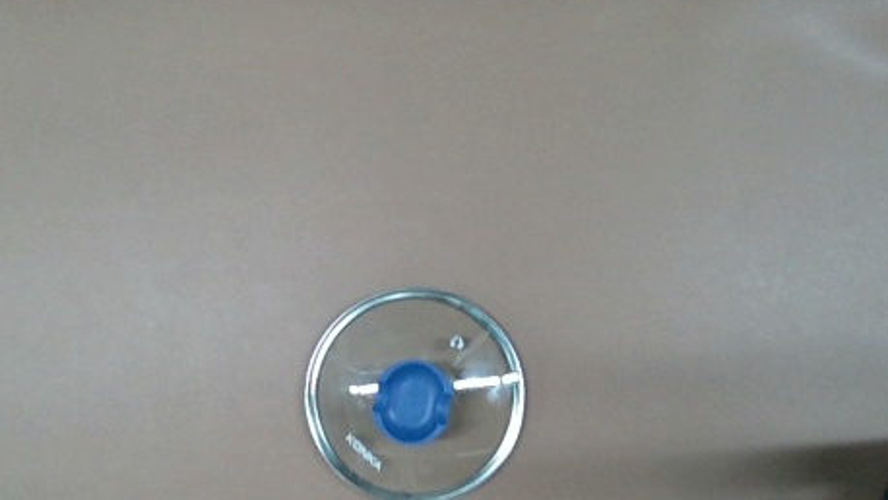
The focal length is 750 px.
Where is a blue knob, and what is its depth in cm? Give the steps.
Location: (413, 392)
Endpoints: (406, 444), (420, 360)
Apparent size = sqrt((420 - 406)**2 + (444 - 360)**2) = 85 px
Physical size ~ 6.1 cm
Distance = focal length * physical size / apparent size = 750 * 6.1 / 85 = 53.8 cm
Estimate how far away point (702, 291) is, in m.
0.584
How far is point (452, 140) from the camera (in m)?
0.595
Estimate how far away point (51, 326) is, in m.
0.612
